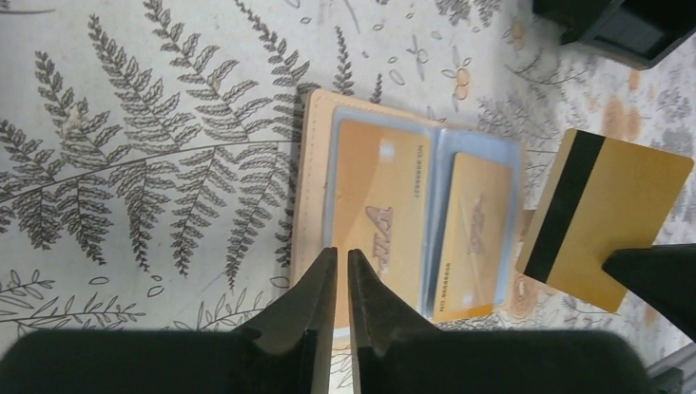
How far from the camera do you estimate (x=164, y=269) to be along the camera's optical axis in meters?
0.14

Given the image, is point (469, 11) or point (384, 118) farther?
point (469, 11)

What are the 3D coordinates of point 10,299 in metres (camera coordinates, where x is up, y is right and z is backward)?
(-0.028, -0.093, -0.111)

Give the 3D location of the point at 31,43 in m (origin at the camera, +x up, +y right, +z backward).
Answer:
(0.042, -0.086, -0.111)

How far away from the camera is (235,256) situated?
14.9 cm

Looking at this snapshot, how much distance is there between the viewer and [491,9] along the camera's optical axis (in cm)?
22.9

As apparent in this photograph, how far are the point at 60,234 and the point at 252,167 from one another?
0.206 feet

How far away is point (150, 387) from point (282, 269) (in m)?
0.13

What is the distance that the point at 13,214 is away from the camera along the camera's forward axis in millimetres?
111

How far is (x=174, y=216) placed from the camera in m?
0.14

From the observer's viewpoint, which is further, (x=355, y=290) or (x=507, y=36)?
(x=507, y=36)

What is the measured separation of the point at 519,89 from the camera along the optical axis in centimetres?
25.1

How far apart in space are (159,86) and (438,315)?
0.528 ft

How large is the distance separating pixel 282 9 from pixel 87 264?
0.363 feet

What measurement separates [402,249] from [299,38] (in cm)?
10.1

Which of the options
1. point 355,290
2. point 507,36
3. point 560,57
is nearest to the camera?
point 355,290

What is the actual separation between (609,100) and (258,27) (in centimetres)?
30.1

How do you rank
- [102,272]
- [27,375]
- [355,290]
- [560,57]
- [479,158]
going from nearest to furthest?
[27,375] < [355,290] < [102,272] < [479,158] < [560,57]

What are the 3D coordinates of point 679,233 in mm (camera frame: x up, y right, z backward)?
(-41, 378, -459)

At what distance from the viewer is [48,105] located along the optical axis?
11.4 centimetres

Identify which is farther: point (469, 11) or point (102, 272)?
point (469, 11)

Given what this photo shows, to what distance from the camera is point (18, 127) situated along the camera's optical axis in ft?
0.36

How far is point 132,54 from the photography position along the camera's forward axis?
126 mm
